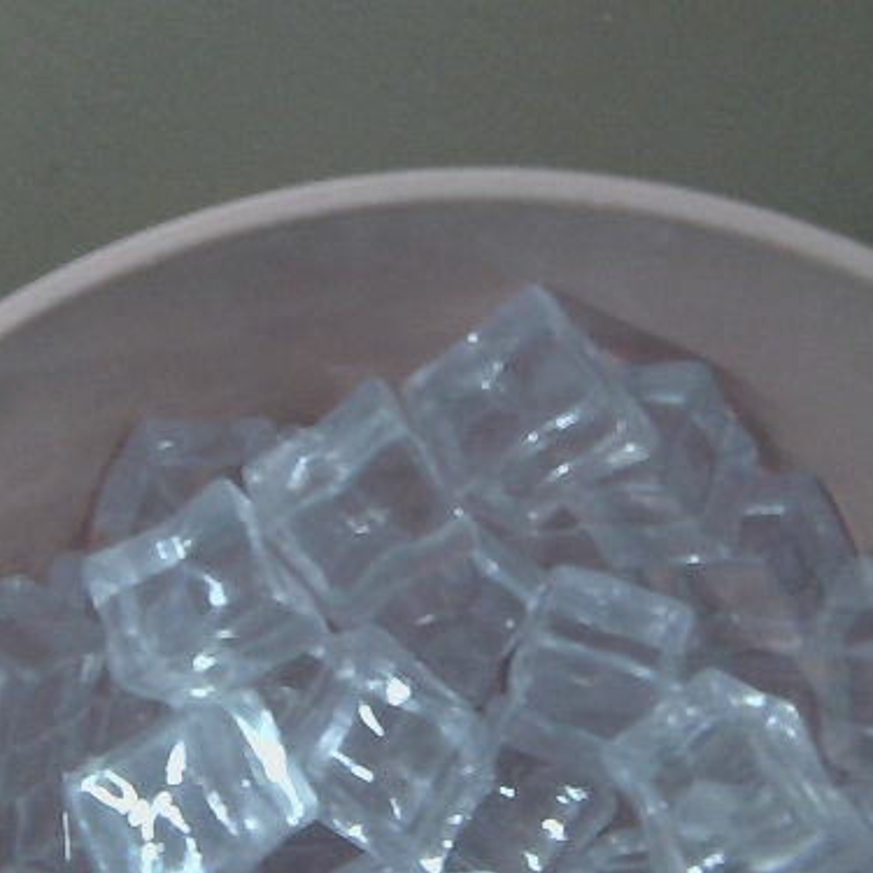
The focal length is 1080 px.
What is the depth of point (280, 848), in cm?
15.3
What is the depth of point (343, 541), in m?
0.148
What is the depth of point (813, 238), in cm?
11.5
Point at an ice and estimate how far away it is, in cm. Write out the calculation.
Pixel: (748, 827)
Edges: (650, 853), (813, 749)
Size in the image = √((813 - 650)² + (853 - 749)²) = 193 px
True size ≈ 2.7 cm
Depth = focal length × true size / size in the image = 1080 × 2.7 / 193 = 15.1 cm
